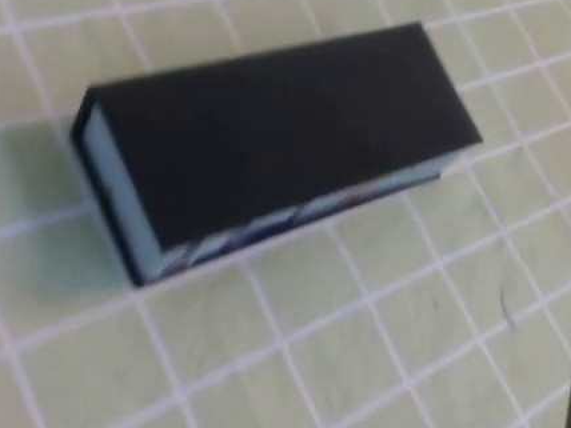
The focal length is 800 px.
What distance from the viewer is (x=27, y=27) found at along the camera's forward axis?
1.094 feet

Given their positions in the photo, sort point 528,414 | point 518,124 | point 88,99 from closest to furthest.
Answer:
point 88,99 → point 528,414 → point 518,124

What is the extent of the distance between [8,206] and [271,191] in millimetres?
96

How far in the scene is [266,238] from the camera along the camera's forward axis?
1.106ft

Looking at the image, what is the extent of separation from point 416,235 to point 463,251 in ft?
0.087

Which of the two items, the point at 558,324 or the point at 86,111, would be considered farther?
the point at 558,324

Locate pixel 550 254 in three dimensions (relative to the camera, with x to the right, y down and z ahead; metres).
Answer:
(0.135, 0.021, 0.406)

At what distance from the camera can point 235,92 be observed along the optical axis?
1.042 ft

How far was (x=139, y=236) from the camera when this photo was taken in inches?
11.56

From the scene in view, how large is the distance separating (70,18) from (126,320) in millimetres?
132

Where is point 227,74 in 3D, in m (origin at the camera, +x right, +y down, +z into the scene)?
(-0.023, -0.055, 0.318)

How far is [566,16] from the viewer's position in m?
0.489

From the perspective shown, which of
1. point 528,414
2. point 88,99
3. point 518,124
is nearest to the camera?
point 88,99

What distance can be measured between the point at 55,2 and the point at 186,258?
0.126 meters

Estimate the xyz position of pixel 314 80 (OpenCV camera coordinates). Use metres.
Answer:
(0.012, -0.056, 0.337)

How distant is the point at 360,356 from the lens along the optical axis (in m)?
0.339

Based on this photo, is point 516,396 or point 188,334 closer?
point 188,334

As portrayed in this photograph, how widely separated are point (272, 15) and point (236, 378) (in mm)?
179

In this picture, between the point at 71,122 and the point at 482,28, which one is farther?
the point at 482,28

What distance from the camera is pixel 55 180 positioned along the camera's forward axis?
313 millimetres

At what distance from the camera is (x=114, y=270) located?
0.308 m

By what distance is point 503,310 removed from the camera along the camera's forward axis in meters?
0.379
